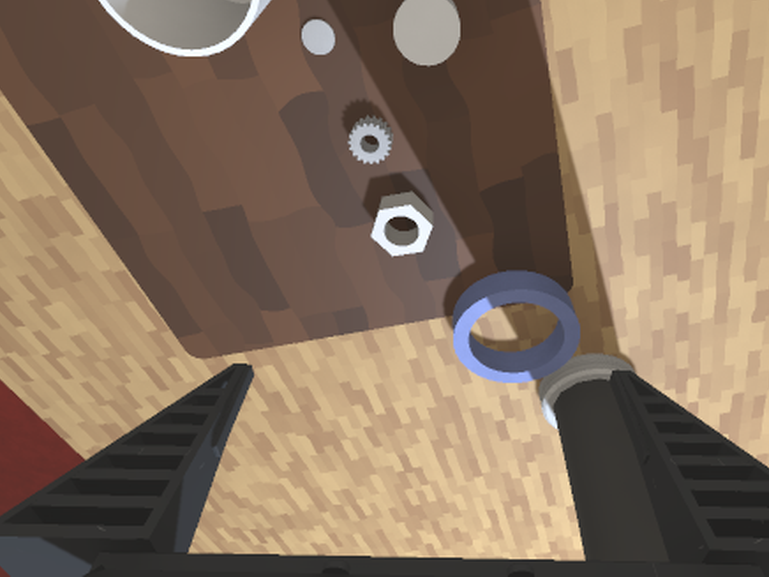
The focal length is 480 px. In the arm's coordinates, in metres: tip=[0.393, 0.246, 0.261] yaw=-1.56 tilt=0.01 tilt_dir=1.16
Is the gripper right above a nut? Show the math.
Nut: at (397, 237)
Spot straight below the gripper: (438, 133)
Error right in the image ~ -0.028 m
Error up in the image ~ -0.076 m
Image right, in the arm's axes = (cos(yaw), sin(yaw)) = (cos(-1.56), sin(-1.56)) = (0.011, -1.000)
Image up, in the arm's axes = (-sin(yaw), cos(yaw)) = (1.000, 0.011)
Move = error right * image right + error up * image up = -0.028 * (0.011, -1.000) + (-0.076) * (1.000, 0.011) = (-0.076, 0.027) m
Goal = tip + move = (0.393, 0.246) + (-0.076, 0.027) = (0.317, 0.273) m
Length of the move = sqrt((-0.076)**2 + 0.027**2) = 0.081 m
Lined up (within 0.02 m)? 0.081 >= 0.02, so no
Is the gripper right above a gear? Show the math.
Gear: at (364, 145)
Spot straight below the gripper: (438, 133)
Error right in the image ~ -0.048 m
Error up in the image ~ -0.006 m
Image right, in the arm's axes = (cos(yaw), sin(yaw)) = (cos(-1.56), sin(-1.56)) = (0.011, -1.000)
Image up, in the arm's axes = (-sin(yaw), cos(yaw)) = (1.000, 0.011)
Move = error right * image right + error up * image up = -0.048 * (0.011, -1.000) + (-0.006) * (1.000, 0.011) = (-0.007, 0.048) m
Goal = tip + move = (0.393, 0.246) + (-0.007, 0.048) = (0.386, 0.294) m
Length of the move = sqrt((-0.007)**2 + 0.048**2) = 0.049 m
Lined up (within 0.02 m)? 0.049 >= 0.02, so no
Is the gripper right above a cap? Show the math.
Cap: at (427, 27)
Spot straight below the gripper: (438, 133)
Error right in the image ~ -0.006 m
Error up in the image ~ 0.069 m
Image right, in the arm's axes = (cos(yaw), sin(yaw)) = (cos(-1.56), sin(-1.56)) = (0.011, -1.000)
Image up, in the arm's axes = (-sin(yaw), cos(yaw)) = (1.000, 0.011)
Move = error right * image right + error up * image up = -0.006 * (0.011, -1.000) + 0.069 * (1.000, 0.011) = (0.069, 0.007) m
Goal = tip + move = (0.393, 0.246) + (0.069, 0.007) = (0.462, 0.253) m
Length of the move = sqrt(0.069**2 + 0.007**2) = 0.069 m
Lined up (within 0.02 m)? 0.069 >= 0.02, so no
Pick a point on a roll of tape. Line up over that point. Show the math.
Roll of tape: at (515, 360)
Spot straight below the gripper: (438, 133)
Error right in the image ~ 0.070 m
Error up in the image ~ -0.198 m
Image right, in the arm's axes = (cos(yaw), sin(yaw)) = (cos(-1.56), sin(-1.56)) = (0.011, -1.000)
Image up, in the arm's axes = (-sin(yaw), cos(yaw)) = (1.000, 0.011)
Move = error right * image right + error up * image up = 0.070 * (0.011, -1.000) + (-0.198) * (1.000, 0.011) = (-0.197, -0.072) m
Goal = tip + move = (0.393, 0.246) + (-0.197, -0.072) = (0.196, 0.174) m
Length of the move = sqrt((-0.197)**2 + (-0.072)**2) = 0.210 m
Lined up before the move (within 0.02 m)? 0.210 >= 0.02, so no
